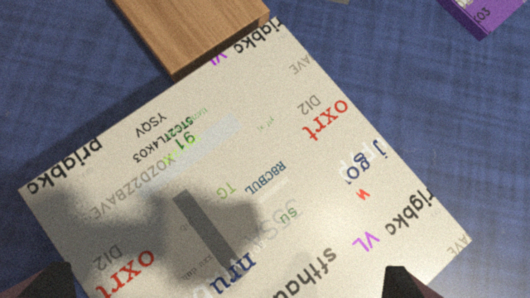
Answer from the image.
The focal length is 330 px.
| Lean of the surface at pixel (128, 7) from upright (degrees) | 90 |
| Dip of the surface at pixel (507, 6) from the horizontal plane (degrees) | 0 |
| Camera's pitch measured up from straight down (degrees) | 14 |
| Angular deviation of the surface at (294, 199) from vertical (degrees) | 90 |
